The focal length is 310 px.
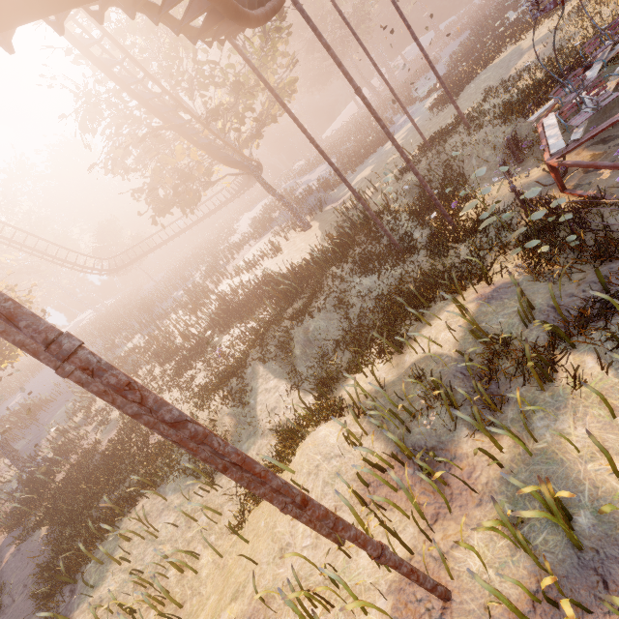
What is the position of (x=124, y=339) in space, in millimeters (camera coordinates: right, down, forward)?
(-18187, 2992, 30391)

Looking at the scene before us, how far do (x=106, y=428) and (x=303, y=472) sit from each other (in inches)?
637

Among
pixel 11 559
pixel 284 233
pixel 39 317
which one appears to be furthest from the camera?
pixel 284 233

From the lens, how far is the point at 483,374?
657 cm

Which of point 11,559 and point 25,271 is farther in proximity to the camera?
point 25,271

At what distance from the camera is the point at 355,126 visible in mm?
49469

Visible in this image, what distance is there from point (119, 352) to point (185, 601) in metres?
25.9

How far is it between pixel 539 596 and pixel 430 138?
64.5 feet

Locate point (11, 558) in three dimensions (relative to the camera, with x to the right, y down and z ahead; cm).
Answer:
(-1276, 1065, 1323)

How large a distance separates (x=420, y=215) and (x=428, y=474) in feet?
37.5

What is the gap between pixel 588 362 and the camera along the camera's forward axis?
516 cm

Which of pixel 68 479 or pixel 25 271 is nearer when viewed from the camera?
pixel 68 479

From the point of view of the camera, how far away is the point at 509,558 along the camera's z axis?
13.8ft

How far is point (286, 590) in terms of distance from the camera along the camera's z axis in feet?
18.3

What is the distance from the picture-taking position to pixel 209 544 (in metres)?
8.04

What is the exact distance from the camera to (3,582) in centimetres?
1177

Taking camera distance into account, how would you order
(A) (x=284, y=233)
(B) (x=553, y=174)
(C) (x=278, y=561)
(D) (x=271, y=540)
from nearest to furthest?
(C) (x=278, y=561) → (D) (x=271, y=540) → (B) (x=553, y=174) → (A) (x=284, y=233)

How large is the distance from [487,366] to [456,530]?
2.95m

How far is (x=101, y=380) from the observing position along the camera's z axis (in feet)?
7.94

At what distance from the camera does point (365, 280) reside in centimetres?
1245

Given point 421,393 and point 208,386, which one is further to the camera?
point 208,386

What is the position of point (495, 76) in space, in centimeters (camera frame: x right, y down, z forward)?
(1150, -1436, 1911)

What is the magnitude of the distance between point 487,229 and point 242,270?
65.3 ft
